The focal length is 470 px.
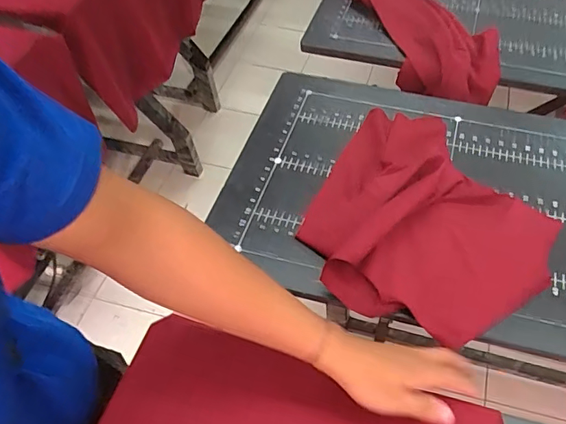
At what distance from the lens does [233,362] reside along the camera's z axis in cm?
53.2

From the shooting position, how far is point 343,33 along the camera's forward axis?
93.9cm

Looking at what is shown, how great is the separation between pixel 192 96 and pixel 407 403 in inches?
79.02

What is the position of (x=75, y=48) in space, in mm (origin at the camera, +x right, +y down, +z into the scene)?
(-444, -353, 1079)

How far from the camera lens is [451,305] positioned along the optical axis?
21.20 inches

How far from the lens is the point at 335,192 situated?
651 millimetres

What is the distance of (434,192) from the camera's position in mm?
614

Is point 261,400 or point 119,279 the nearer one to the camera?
point 119,279

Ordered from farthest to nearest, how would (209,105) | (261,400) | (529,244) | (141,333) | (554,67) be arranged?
(209,105)
(141,333)
(554,67)
(529,244)
(261,400)

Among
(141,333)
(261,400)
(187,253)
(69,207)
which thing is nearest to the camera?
(69,207)

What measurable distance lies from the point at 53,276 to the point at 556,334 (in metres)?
1.430

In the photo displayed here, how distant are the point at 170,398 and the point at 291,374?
0.423 feet

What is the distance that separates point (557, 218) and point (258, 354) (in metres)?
0.436

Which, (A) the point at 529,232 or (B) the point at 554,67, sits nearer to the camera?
(A) the point at 529,232

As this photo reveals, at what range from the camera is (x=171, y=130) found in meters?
1.701

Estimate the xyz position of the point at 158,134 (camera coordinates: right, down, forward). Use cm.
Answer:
(-47.4, -29.9, 188.8)

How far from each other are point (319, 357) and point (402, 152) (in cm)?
33.8

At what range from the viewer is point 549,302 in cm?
53.9

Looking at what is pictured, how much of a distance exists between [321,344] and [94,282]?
138.6cm

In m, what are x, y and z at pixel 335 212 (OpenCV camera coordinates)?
(0.070, 0.000, 0.625)

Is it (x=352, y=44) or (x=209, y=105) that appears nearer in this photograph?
(x=352, y=44)

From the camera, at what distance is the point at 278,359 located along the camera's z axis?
0.532 metres

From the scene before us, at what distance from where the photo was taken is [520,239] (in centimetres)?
59.1
